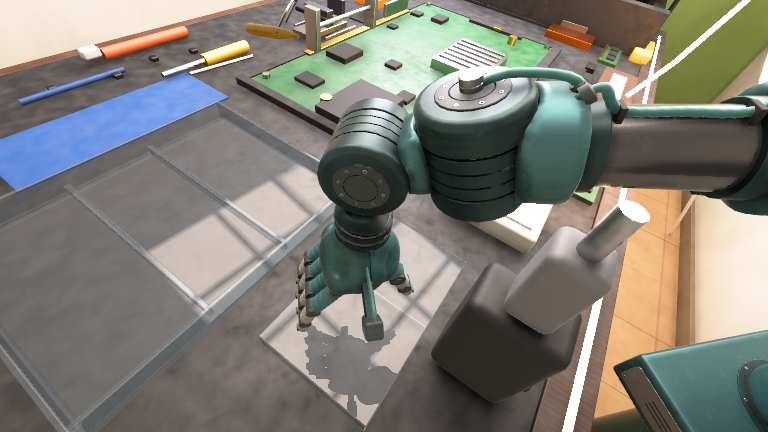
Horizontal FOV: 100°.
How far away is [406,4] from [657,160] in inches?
62.98

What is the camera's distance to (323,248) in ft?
1.150

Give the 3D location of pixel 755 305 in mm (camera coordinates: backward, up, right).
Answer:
(-1215, -337, 1398)

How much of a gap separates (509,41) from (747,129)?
1.498 metres

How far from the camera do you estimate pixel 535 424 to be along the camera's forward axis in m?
0.498

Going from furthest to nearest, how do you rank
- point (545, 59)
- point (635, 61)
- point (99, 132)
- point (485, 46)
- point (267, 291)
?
1. point (635, 61)
2. point (545, 59)
3. point (485, 46)
4. point (99, 132)
5. point (267, 291)

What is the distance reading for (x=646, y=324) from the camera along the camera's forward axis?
150.1cm

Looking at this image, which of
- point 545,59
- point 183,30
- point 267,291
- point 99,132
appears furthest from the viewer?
point 545,59

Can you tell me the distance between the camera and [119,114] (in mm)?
854

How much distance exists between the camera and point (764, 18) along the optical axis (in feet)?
7.190

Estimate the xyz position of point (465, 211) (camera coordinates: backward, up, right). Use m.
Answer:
(-0.241, 0.003, 0.061)

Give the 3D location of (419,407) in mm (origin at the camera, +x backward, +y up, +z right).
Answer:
(-505, -300, 56)

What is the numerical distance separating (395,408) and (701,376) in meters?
0.511

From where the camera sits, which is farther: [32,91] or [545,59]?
[545,59]

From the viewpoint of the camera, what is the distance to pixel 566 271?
29.3 cm

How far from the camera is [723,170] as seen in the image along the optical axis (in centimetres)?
19.3

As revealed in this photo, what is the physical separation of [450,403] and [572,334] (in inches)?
9.41

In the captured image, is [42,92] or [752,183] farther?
[42,92]

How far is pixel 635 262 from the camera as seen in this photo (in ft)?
5.689

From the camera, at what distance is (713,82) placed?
2514 mm

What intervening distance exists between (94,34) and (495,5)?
242.8 centimetres

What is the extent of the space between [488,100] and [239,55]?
3.967 ft

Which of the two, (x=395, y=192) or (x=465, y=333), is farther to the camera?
(x=465, y=333)
